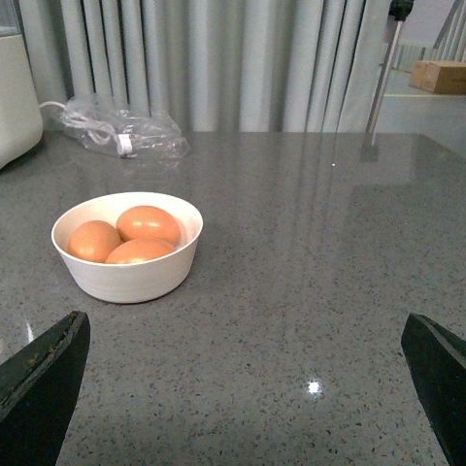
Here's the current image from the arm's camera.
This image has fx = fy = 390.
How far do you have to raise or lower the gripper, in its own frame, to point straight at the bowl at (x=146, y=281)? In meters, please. 0.094 m down
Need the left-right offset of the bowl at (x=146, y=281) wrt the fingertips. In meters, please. 0.053 m left
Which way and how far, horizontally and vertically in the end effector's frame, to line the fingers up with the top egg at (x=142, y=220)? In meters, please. 0.065 m left, then 0.082 m down
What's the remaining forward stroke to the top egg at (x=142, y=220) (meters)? 0.216 m
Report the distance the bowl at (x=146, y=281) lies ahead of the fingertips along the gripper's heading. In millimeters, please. 146 mm
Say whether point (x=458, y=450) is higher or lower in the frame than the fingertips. lower
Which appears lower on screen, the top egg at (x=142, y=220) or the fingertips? the fingertips
